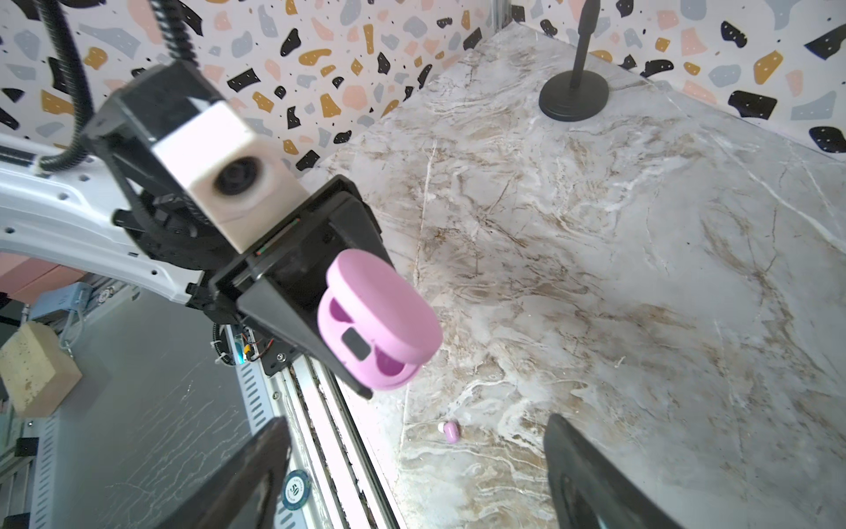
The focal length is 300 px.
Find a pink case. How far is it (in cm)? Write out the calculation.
Position in the image: (371, 303)
Opposite edges: (326, 277), (419, 366)
Apparent span = sqrt((419 - 326)^2 + (366 - 277)^2) = 129 px
True span: about 5.4 cm
Distance = focal length * true span / apparent span = 300 * 5.4 / 129 = 12.6 cm
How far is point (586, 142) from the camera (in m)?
0.502
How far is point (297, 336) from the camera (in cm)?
14.6
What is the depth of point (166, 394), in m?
0.493
